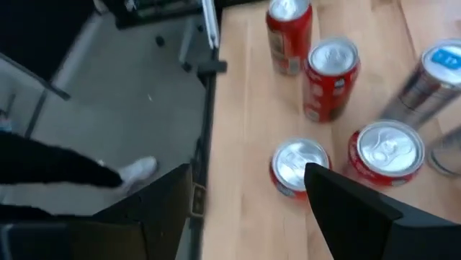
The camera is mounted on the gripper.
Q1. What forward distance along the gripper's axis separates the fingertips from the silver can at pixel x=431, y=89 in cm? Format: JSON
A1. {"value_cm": 13.4}

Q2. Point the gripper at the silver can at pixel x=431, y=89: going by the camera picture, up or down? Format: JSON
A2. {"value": "up"}

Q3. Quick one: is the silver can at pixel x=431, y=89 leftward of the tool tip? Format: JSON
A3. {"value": false}

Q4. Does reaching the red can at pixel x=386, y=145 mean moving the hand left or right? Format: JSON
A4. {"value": "right"}

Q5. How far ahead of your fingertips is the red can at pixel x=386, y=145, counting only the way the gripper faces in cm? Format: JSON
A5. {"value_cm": 10.3}

